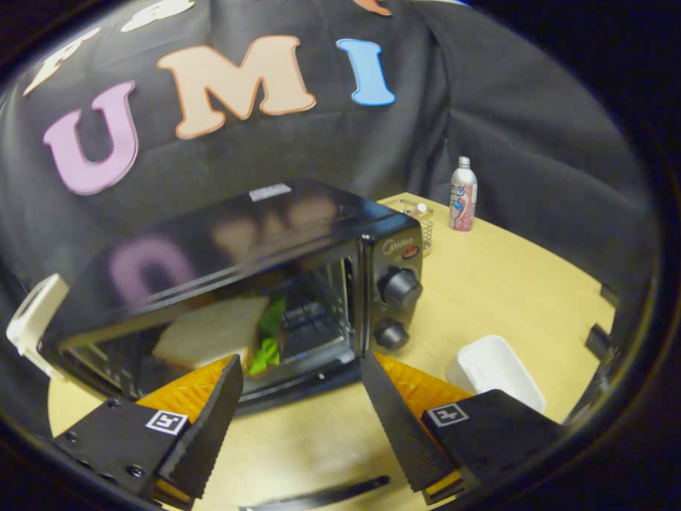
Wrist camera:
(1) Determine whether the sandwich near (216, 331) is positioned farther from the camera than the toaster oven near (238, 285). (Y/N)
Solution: Y
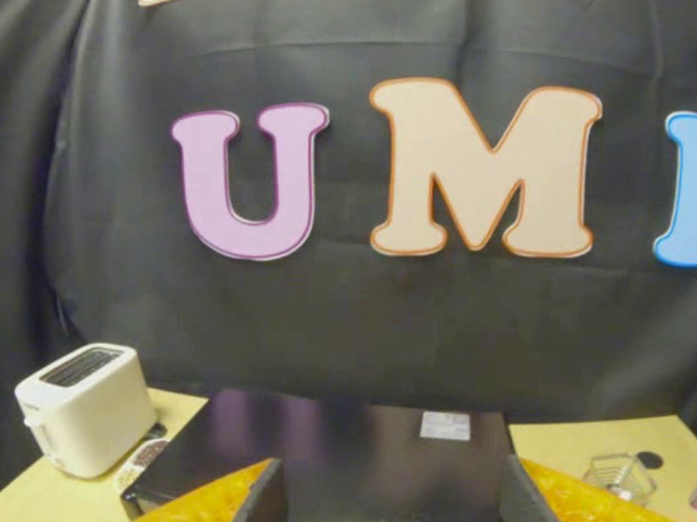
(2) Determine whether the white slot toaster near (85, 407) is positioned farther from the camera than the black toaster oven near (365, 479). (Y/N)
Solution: Y
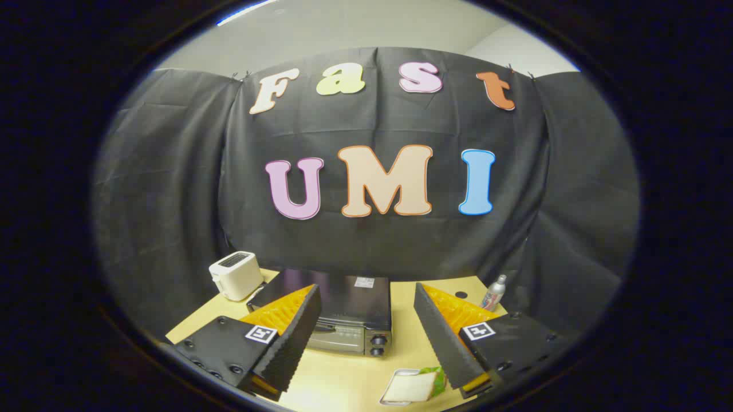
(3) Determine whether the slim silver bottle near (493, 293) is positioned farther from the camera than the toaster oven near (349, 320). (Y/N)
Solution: Y
